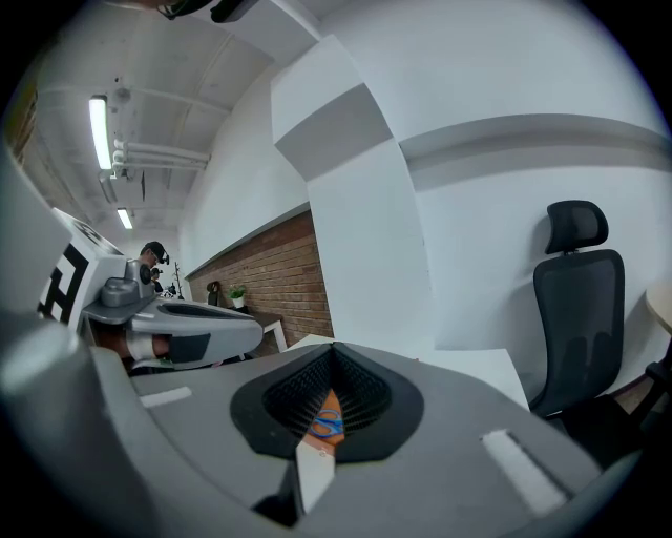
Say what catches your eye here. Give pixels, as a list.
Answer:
- scissors (327, 425)

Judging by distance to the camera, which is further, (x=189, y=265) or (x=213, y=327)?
(x=189, y=265)

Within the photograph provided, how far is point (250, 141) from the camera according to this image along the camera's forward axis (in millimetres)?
959

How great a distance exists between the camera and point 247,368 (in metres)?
0.063

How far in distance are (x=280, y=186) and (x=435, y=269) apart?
2.873 ft

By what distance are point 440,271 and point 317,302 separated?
0.692 metres

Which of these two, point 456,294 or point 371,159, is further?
point 456,294

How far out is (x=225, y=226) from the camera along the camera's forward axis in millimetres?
1298

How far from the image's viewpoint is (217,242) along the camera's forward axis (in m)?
1.457

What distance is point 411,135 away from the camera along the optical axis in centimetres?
40.6

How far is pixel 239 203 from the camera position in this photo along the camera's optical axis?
1.094 metres

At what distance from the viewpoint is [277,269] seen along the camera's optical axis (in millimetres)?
1140

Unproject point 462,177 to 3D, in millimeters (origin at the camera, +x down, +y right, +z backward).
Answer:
(-334, 475, -457)

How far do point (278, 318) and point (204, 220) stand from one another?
5.781 feet

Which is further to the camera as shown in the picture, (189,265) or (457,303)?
(189,265)

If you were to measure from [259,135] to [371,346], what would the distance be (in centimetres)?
146.7

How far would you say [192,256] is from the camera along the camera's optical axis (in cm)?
243.2

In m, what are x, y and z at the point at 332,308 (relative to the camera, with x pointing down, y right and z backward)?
(0.181, -0.016, -0.662)
